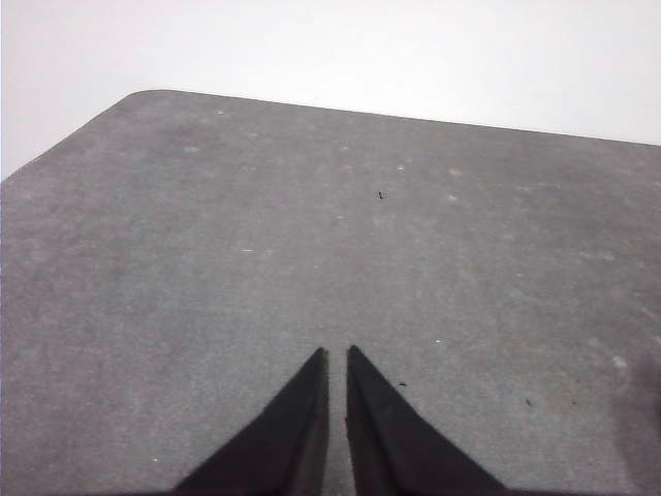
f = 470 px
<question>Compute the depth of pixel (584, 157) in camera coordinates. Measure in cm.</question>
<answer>About 65 centimeters.</answer>
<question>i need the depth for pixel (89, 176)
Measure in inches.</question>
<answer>About 18 inches.</answer>
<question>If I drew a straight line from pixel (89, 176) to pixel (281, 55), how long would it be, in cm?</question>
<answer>About 33 centimeters.</answer>
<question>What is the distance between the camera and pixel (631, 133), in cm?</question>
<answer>About 71 centimeters.</answer>
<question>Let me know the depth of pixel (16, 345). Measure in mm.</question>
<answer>About 269 millimeters.</answer>
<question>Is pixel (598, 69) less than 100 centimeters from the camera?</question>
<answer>Yes.</answer>
